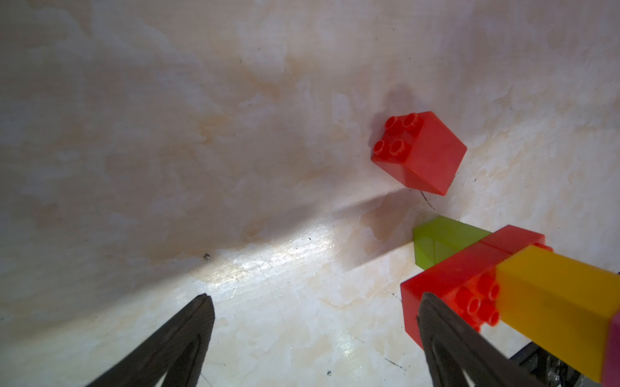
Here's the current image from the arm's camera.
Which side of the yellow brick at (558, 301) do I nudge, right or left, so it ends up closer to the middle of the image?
Right.
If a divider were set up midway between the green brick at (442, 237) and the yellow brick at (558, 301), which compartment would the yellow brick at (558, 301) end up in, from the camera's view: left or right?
Right.
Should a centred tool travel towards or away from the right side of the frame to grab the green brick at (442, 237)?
Towards.
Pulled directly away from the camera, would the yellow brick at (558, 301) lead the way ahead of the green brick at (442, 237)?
No.
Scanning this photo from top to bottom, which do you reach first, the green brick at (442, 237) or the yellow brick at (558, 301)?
The green brick.
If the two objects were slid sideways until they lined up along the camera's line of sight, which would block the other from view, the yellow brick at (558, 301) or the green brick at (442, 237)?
The yellow brick.
